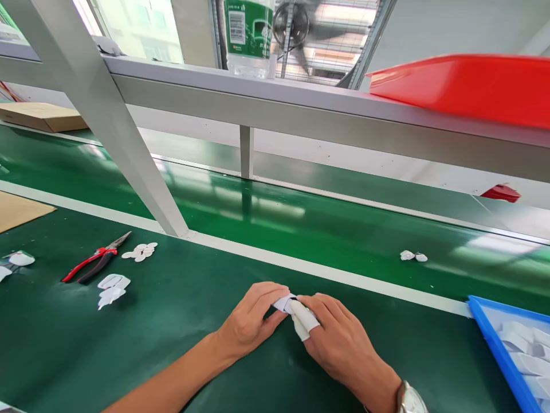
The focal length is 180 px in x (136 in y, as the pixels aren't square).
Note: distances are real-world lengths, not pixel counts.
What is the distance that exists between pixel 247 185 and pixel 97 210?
0.50 metres

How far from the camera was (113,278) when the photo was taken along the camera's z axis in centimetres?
38.6

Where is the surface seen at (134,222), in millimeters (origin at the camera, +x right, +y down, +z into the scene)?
(-387, 59, 522)

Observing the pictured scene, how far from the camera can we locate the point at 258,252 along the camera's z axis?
0.47m

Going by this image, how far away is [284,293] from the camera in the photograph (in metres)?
0.30

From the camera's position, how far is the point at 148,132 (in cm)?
119.3

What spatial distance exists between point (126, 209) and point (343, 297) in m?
0.76

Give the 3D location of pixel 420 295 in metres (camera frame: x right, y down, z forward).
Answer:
(0.350, 0.284, 0.411)

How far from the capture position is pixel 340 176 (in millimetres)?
1103

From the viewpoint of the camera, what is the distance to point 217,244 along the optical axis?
1.612ft

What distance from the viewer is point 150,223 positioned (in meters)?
0.52

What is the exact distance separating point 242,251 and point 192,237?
0.520 feet

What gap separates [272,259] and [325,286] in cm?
15.0

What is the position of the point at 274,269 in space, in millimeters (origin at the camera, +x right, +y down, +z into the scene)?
(0, 204, 445)

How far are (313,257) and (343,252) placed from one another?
4.20 inches

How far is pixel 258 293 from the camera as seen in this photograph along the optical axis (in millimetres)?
290

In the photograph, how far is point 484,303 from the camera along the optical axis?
390mm

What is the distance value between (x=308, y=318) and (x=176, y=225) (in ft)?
1.35
